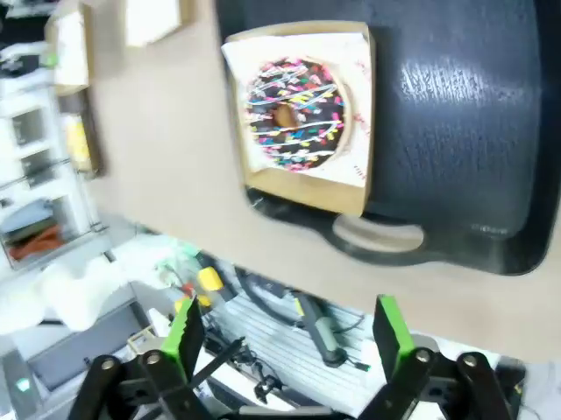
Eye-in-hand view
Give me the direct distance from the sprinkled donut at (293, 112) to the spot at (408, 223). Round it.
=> 13 cm.
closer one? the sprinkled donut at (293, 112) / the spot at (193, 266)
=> The sprinkled donut at (293, 112).
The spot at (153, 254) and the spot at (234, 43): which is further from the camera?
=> The spot at (153, 254).
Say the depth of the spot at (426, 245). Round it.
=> 24 cm.
